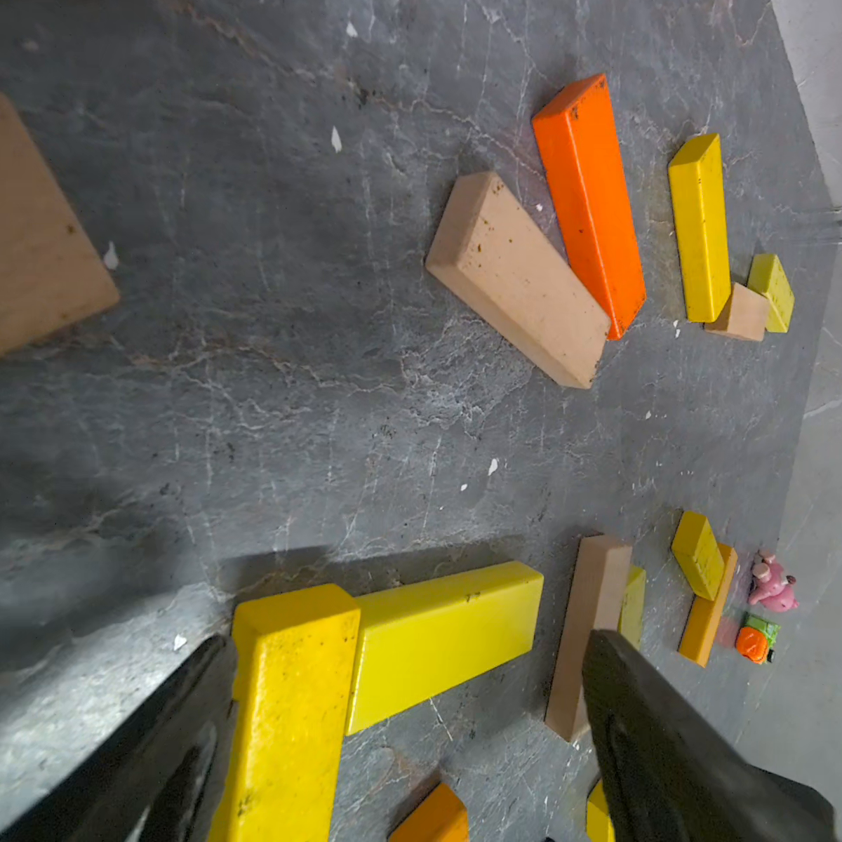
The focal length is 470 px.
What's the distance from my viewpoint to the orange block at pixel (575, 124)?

0.155 metres

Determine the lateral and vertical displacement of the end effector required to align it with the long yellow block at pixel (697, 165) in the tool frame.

right 0.137 metres and up 0.081 metres

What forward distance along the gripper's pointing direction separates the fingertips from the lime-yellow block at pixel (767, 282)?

0.277 metres

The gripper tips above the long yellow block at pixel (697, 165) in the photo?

no

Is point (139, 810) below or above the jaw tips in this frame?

below

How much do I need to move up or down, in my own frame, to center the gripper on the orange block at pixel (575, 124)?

up 0.095 metres

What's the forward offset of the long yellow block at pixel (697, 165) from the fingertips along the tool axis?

0.187 metres

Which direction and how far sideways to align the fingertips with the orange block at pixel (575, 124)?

right 0.054 metres

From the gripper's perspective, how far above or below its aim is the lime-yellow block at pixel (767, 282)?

up 0.007 metres

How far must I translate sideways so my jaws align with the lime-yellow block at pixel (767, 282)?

right 0.257 metres

